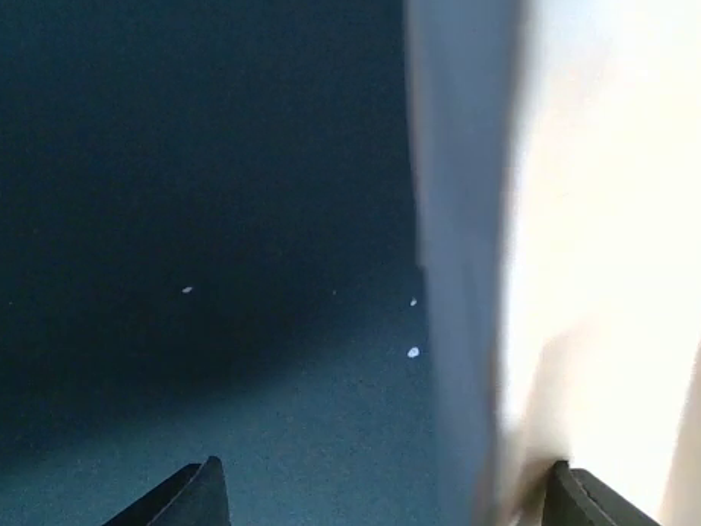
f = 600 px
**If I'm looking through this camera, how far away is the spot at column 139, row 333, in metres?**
0.163 m

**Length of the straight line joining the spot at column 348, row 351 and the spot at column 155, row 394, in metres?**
0.061 m

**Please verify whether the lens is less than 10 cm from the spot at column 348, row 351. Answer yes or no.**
No

